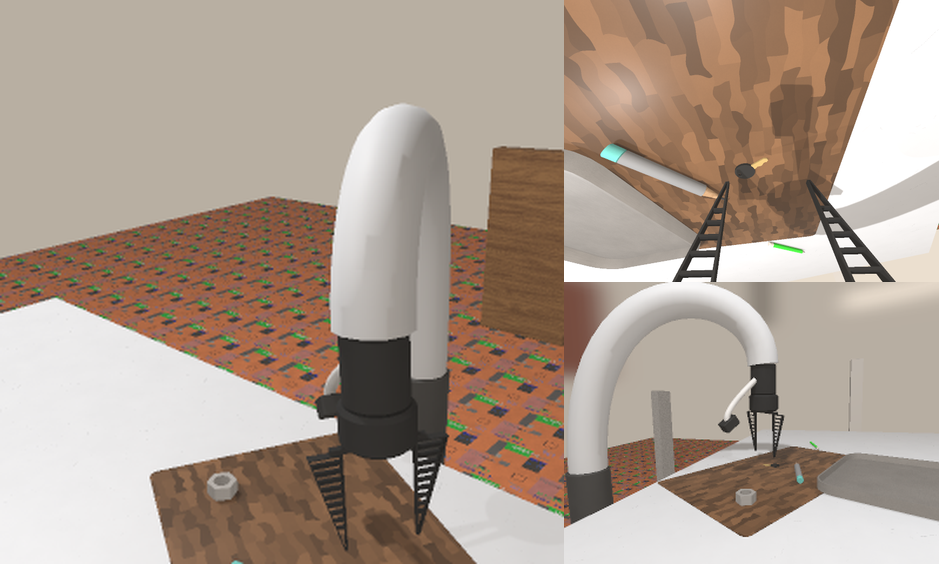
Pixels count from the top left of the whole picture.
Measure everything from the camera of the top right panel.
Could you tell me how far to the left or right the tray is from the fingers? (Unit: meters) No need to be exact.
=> left 0.24 m
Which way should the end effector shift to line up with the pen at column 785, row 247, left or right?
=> right
